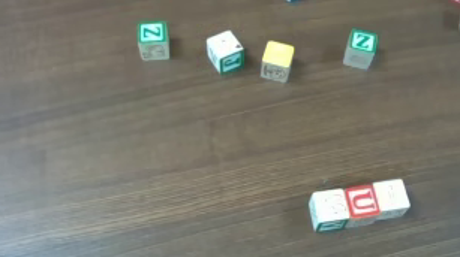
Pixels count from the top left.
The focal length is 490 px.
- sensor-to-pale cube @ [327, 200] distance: 45.5cm
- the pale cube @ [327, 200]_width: 3.4cm
